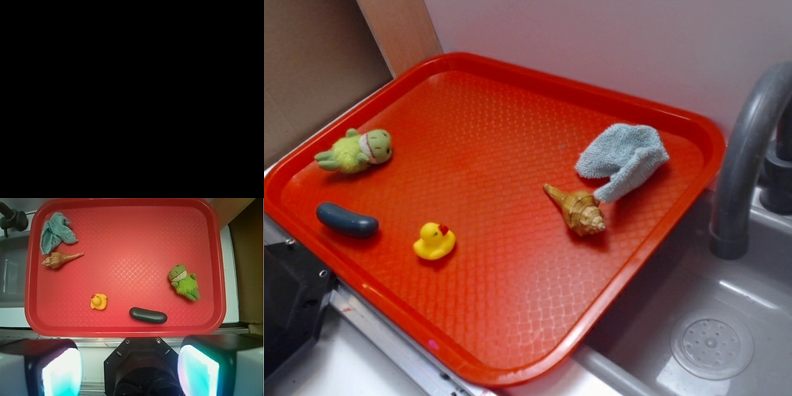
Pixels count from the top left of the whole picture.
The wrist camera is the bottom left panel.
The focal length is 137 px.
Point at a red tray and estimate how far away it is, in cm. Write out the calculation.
Position in the image: (123, 238)
Opposite edges: (27, 267), (222, 267)
Size in pixels = 222 − 27 = 195 px
Actual size ≈ 46.7 cm
Distance from the camera = focal length × actual size / size in pixels = 137 × 46.7 / 195 = 32.8 cm
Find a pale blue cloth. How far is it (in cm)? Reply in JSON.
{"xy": [56, 232], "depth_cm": 32.2}
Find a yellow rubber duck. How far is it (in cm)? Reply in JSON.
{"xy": [98, 301], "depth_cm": 30.5}
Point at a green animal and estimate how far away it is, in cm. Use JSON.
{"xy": [184, 281], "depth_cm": 29.2}
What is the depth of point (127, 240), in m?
0.330
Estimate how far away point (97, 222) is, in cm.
33.3
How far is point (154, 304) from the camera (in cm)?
32.0
